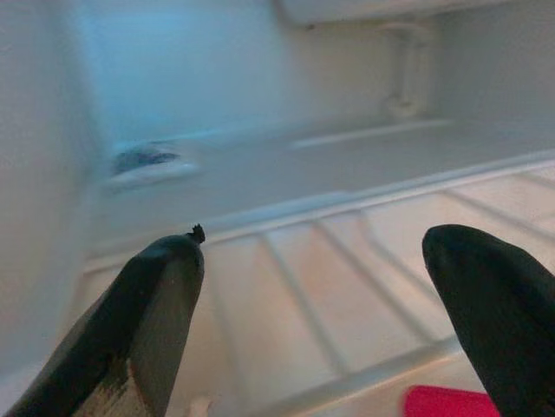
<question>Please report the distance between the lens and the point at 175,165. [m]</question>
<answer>roughly 0.238 m</answer>
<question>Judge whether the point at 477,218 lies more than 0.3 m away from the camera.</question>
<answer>no</answer>
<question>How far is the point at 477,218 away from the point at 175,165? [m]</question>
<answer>roughly 0.190 m</answer>
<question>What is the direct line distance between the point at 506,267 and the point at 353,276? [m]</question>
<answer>roughly 0.087 m</answer>
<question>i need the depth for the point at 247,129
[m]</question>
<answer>roughly 0.306 m</answer>
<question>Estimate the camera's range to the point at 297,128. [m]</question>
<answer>roughly 0.318 m</answer>
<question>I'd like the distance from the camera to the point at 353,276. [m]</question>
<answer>roughly 0.155 m</answer>
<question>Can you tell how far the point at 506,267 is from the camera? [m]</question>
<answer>roughly 0.071 m</answer>
